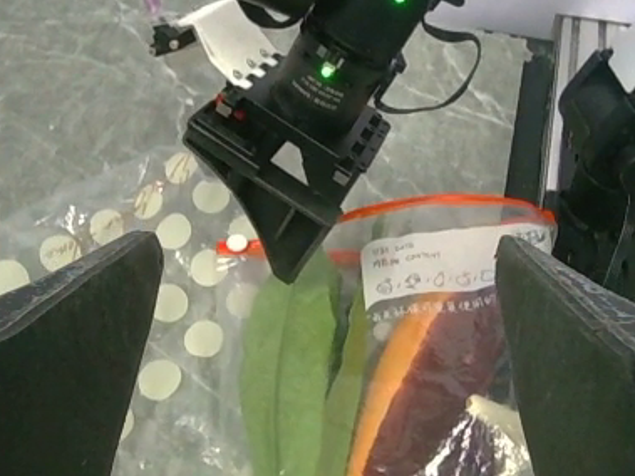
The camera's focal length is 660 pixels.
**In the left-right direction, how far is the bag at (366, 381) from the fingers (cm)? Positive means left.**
-0.6

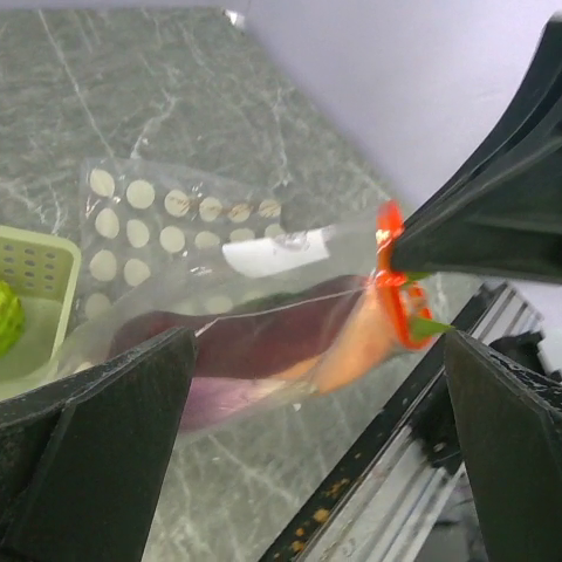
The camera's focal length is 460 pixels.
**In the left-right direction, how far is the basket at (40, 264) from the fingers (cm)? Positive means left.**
25.4

